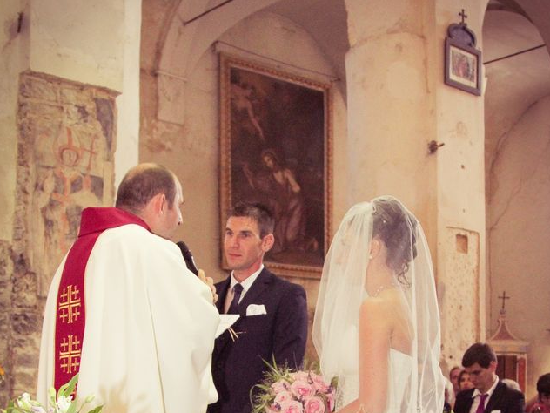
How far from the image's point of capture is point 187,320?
3.24 metres

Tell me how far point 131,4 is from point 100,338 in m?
2.51

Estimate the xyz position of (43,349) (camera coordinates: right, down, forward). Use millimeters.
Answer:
(-1004, 620, 3559)

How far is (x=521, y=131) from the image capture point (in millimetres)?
17028

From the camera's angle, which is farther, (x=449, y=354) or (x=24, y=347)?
(x=449, y=354)

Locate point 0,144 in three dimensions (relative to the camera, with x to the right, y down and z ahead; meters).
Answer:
(-1.48, -0.33, 4.42)

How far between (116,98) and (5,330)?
57.7 inches

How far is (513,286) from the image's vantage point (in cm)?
1651

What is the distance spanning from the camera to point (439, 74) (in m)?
8.69

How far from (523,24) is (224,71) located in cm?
540

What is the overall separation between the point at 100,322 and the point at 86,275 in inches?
9.4

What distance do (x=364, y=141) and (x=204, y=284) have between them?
5550 mm

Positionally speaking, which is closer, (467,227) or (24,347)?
(24,347)

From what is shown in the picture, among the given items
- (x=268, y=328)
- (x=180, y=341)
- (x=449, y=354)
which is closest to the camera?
(x=180, y=341)

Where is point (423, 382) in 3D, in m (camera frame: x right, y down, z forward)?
(0.61, 0.72, 3.38)

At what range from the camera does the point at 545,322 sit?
15758mm

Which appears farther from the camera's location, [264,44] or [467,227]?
[264,44]

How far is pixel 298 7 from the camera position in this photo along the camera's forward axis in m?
14.1

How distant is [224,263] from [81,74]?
325 inches

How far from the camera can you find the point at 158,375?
3.15 metres

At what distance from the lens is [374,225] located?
137 inches

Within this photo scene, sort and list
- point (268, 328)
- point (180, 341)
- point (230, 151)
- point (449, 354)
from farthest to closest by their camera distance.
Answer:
point (230, 151), point (449, 354), point (268, 328), point (180, 341)

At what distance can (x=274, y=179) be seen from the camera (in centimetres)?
1391
